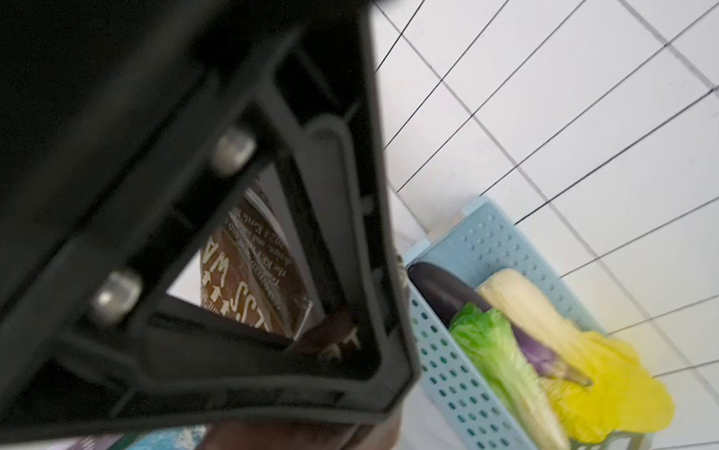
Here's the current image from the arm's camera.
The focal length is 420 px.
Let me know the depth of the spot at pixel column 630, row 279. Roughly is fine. about 54 cm
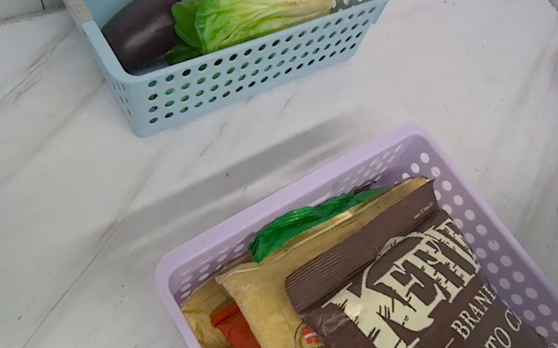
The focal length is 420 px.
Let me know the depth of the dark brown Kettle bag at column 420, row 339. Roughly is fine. about 24 cm
